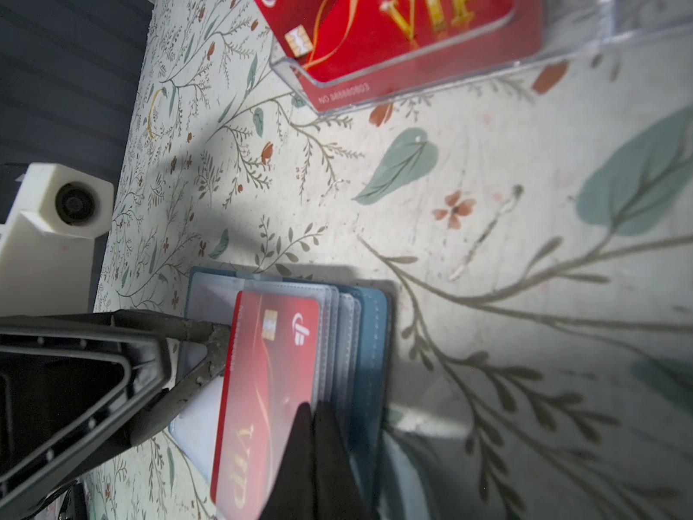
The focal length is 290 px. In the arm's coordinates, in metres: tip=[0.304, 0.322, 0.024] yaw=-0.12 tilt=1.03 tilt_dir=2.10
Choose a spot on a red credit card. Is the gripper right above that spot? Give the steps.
Red credit card: pixel (272, 349)
Spot straight below the gripper: (343, 412)
Error right in the picture ≈ -0.023 m
Error up in the picture ≈ 0.020 m
Picture right, in the arm's axes = (cos(yaw), sin(yaw)) = (cos(-0.12), sin(-0.12)) = (0.993, -0.120)
Picture up, in the arm's axes = (-sin(yaw), cos(yaw)) = (0.120, 0.993)
Move = error right · picture right + error up · picture up = -0.023 · (0.993, -0.120) + 0.020 · (0.120, 0.993) = (-0.020, 0.023) m
Target = tip + move = (0.304, 0.322) + (-0.020, 0.023) = (0.284, 0.345) m
Distance to move = √((-0.020)² + 0.023²) = 0.030 m
Lined up (within 0.02 m)? 0.030 ≥ 0.02, so no
